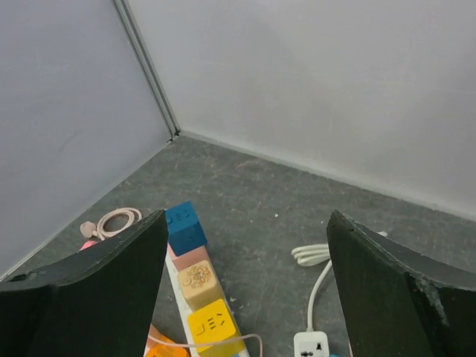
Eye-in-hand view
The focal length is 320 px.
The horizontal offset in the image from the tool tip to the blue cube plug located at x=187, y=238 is 10 centimeters to the left.
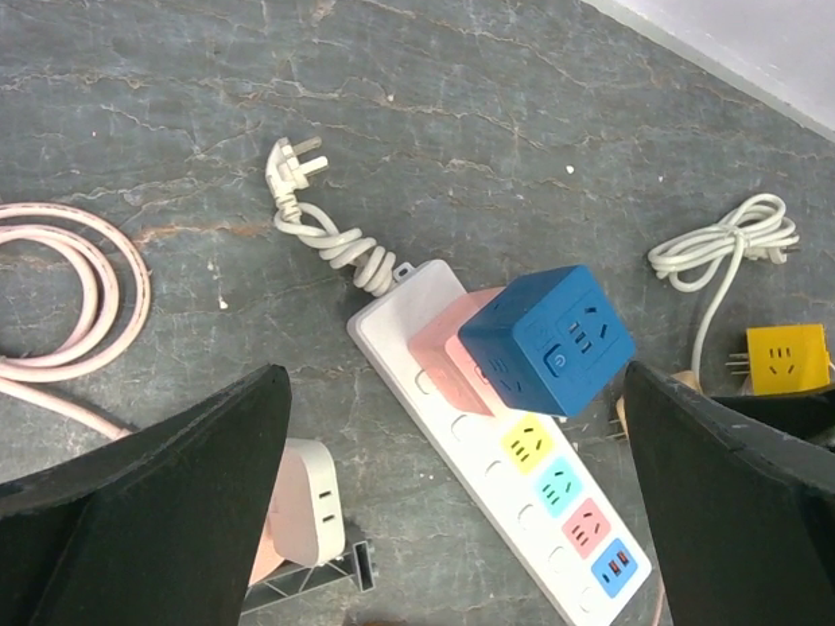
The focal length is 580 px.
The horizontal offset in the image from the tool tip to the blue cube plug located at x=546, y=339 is 4 centimeters to the right.
